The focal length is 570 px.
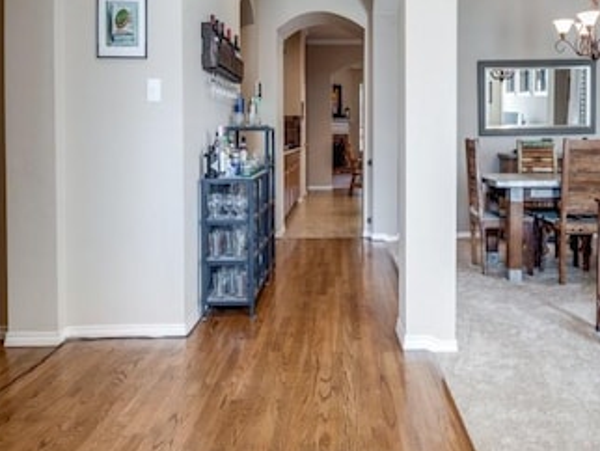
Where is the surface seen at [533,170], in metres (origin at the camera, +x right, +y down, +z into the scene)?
(2.16, -0.51, 5.04)

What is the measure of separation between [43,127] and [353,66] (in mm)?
9633

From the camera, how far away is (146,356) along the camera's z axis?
10.0ft

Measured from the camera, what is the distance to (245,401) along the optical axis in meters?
2.52

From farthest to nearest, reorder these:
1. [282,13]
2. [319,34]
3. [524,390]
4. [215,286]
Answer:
[319,34] → [282,13] → [215,286] → [524,390]

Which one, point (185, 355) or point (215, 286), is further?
point (215, 286)

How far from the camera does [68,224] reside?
3.22 m

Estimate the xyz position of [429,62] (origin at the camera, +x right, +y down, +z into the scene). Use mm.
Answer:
(650, -819, 2730)

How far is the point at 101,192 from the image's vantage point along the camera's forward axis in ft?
10.5

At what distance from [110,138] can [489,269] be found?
300 centimetres

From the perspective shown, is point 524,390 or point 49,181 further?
point 49,181

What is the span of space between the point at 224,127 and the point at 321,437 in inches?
101

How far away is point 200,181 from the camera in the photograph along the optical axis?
352 centimetres

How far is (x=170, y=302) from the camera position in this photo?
3.30 m

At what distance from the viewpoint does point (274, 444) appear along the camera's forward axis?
7.17ft

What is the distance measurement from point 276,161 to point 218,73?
2.07m

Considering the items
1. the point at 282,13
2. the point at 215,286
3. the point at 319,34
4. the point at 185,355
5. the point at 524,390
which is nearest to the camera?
the point at 524,390

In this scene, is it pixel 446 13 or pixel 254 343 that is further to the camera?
pixel 254 343

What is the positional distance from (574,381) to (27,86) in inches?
118

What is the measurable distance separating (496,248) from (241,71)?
2.68 metres

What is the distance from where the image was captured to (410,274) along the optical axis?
2.91 m

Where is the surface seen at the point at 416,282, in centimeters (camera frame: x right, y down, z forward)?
(60, 27, 291)

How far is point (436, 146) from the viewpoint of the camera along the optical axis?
9.15 feet
